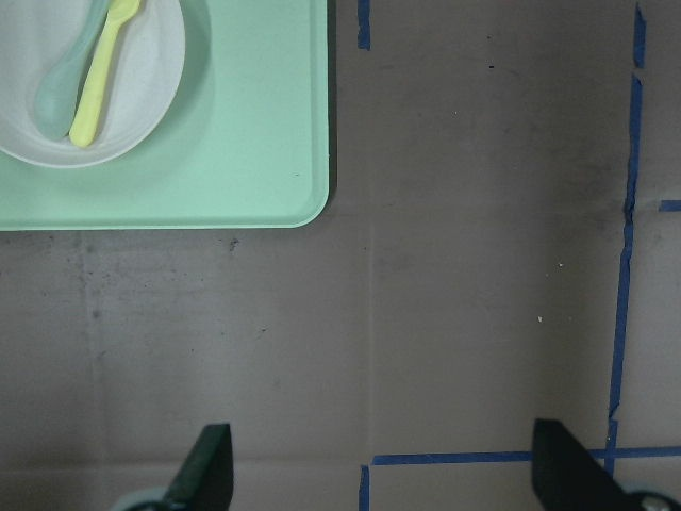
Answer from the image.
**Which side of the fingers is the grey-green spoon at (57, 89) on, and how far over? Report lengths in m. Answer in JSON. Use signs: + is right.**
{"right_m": -0.248}

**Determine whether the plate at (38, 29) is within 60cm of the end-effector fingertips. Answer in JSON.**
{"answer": true}

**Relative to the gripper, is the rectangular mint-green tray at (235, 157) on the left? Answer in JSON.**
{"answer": true}

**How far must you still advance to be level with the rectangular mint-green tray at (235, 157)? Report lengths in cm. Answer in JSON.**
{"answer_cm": 27.8}

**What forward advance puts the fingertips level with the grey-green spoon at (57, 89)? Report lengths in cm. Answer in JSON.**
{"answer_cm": 26.6}

